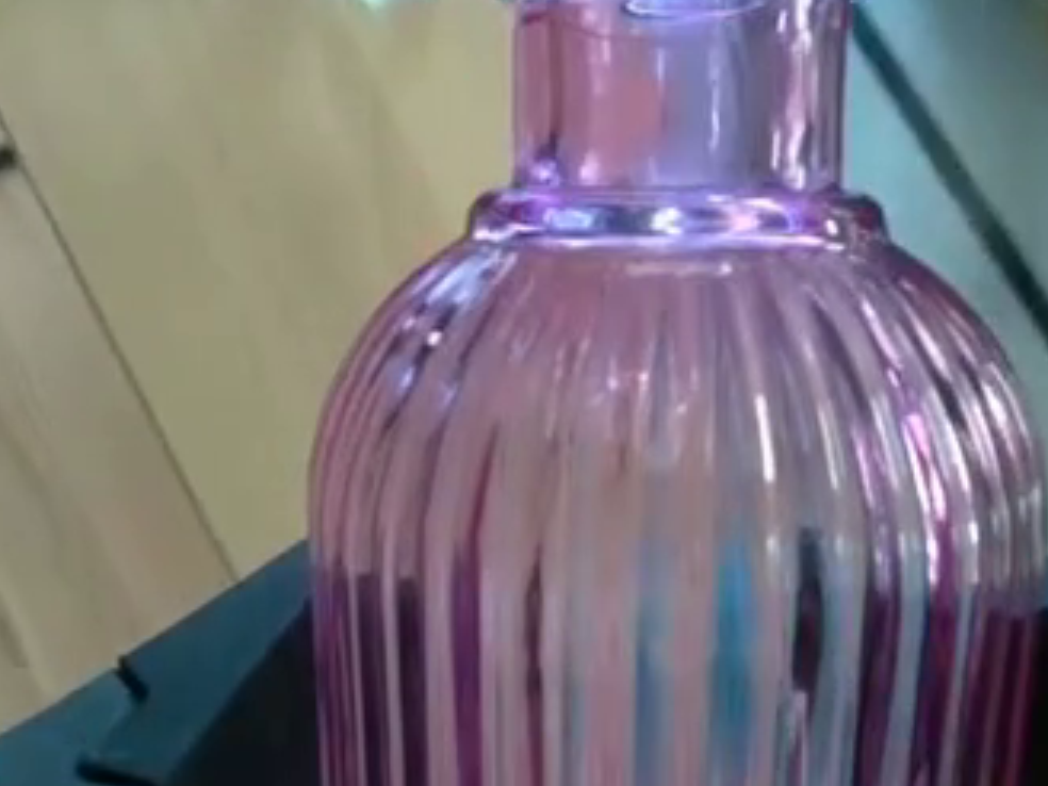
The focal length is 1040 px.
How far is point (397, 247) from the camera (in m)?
0.354
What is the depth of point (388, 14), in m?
0.384
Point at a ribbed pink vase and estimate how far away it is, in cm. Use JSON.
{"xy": [678, 528], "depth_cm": 6.3}
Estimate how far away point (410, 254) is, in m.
0.355
